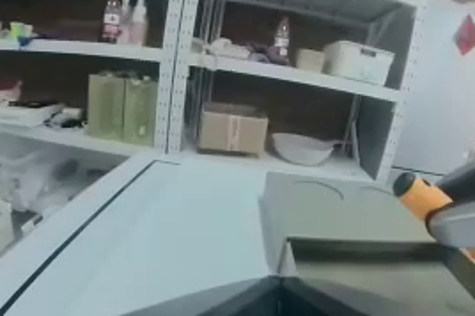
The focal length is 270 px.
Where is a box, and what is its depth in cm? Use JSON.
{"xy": [229, 126], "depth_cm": 111.0}
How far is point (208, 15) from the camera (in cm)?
148.6
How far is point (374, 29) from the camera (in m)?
1.493
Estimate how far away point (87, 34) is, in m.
1.033
